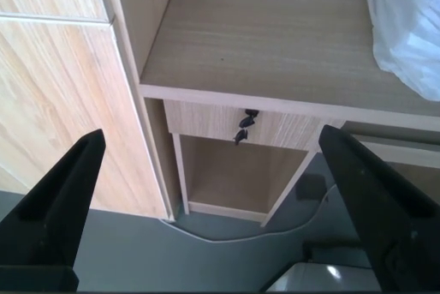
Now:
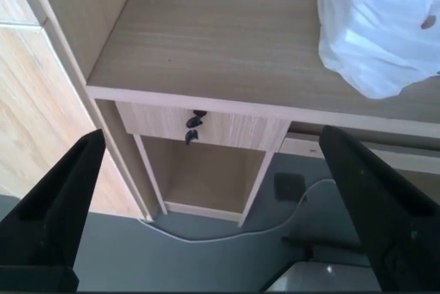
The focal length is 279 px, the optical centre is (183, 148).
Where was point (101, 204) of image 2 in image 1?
[127, 204]
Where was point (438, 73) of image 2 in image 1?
out of view
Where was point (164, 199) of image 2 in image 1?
[189, 199]
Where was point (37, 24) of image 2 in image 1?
[106, 21]
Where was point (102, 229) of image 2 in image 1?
[124, 228]
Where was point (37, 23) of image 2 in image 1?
[106, 20]
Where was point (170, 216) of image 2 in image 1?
[192, 216]
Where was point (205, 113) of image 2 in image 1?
[257, 112]
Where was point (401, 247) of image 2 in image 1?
on the gripper
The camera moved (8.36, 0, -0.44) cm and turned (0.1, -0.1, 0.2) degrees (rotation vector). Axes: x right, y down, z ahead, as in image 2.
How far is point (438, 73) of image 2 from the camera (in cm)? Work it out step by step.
Same point in image 1: out of view, so can't triangulate
Estimated depth: about 37.0 cm
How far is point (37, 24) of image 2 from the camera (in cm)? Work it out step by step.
Same point in image 1: (106, 21)
Lens distortion: small
With the camera's turn undone = (106, 21) rotated by (-0.1, 0.1, -0.2) degrees = (106, 22)
Disparity in x = 106 - 37 = 69 px
Pixels from centre = 106 - 183 = -77 px
Depth = (focal length * move right - pixels from centre * move ahead) / disparity = (279 * 8.36 - (-77) * (-0.44)) / 69 = (2332.44 - 33.88) / 69 = 2298.56 / 69 = 33.3 cm
